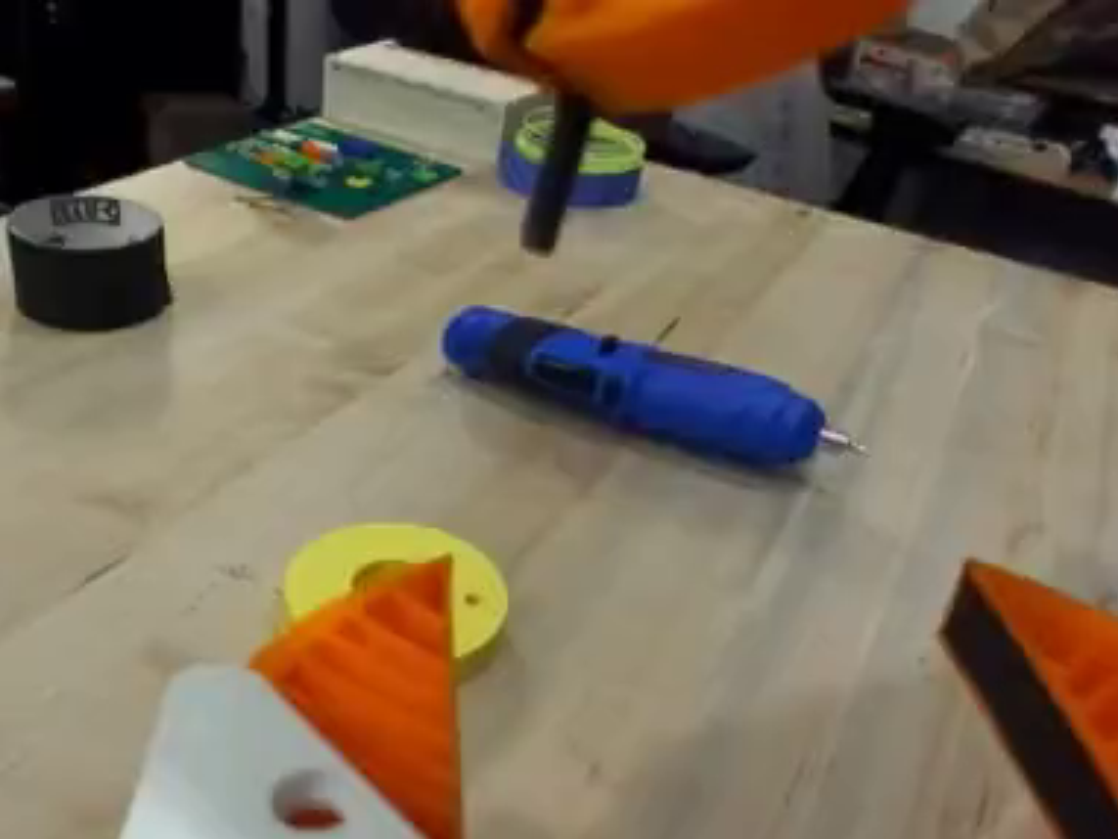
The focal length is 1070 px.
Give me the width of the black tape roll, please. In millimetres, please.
81 mm
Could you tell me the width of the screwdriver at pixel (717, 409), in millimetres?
43 mm
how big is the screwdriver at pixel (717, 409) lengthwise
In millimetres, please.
238 mm
